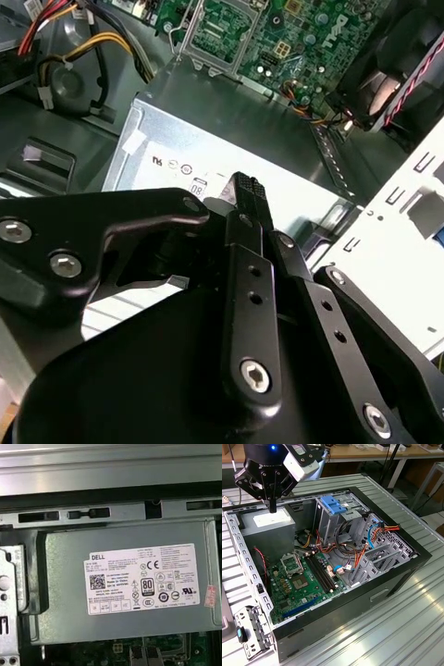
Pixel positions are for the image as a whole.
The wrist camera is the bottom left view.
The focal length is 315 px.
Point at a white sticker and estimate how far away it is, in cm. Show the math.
Pixel: (125, 585)
Endpoints: (85, 584), (197, 573)
Apparent size = sqrt((197 - 85)^2 + (584 - 573)^2) = 113 px
Real size ≈ 7.7 cm
Distance = focal length * real size / apparent size = 315 * 7.7 / 113 = 21.5 cm
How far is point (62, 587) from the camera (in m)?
0.214
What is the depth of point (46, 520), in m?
0.207
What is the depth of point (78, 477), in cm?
37.9
